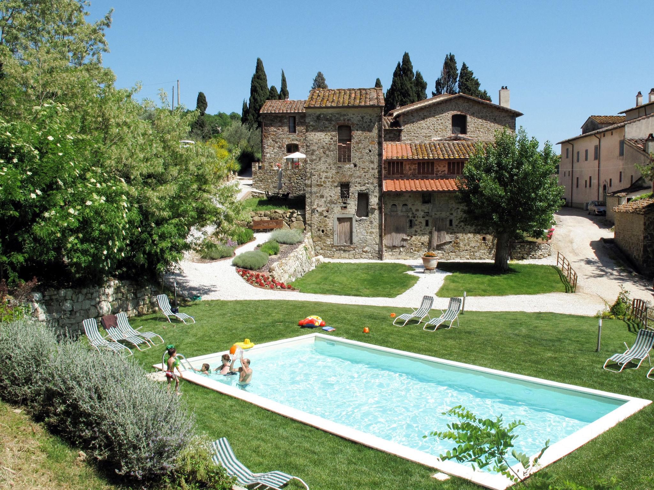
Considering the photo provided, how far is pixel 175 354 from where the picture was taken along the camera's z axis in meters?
10.5

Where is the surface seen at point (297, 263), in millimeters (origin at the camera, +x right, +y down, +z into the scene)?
(-1519, 971, 25703)

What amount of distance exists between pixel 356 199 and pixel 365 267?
467 cm

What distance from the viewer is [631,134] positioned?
38.5 meters

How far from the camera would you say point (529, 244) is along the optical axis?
30.2 meters

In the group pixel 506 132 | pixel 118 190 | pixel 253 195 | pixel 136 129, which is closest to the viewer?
pixel 118 190

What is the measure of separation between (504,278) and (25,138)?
21.9 metres

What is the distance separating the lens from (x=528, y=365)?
12180mm

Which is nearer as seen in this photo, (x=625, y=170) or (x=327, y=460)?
(x=327, y=460)

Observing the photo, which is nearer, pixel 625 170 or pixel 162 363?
pixel 162 363

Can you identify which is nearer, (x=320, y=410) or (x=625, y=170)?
(x=320, y=410)

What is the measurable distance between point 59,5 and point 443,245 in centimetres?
2915

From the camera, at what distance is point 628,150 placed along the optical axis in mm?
38688

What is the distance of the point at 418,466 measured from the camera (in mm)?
7254

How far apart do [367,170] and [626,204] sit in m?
16.0

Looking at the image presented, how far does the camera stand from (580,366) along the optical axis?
1200 cm

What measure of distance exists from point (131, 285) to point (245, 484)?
39.4 feet

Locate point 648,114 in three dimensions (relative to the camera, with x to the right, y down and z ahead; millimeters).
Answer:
(26989, -10992, 41562)

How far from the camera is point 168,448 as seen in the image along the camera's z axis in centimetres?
633

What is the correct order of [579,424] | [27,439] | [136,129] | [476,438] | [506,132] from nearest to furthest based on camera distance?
[476,438], [27,439], [579,424], [136,129], [506,132]

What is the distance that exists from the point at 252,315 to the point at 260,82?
47.0 meters

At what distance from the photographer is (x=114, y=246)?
543 inches

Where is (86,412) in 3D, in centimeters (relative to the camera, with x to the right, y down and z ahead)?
(-343, 239, 705)
